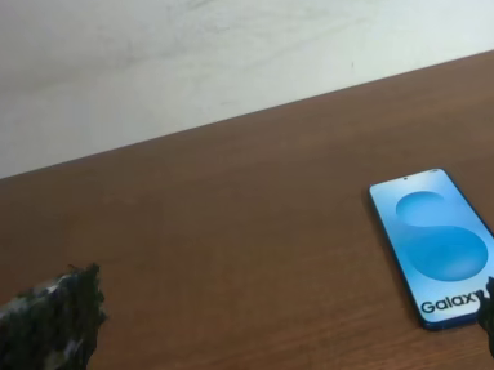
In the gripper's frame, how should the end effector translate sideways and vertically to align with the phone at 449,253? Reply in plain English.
Aligning the claw with the phone at 449,253 in gripper coordinates takes 111 millimetres to the right and 133 millimetres down.
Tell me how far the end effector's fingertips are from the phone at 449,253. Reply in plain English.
From the end effector fingertips to the phone at 449,253 it is 244 millimetres.
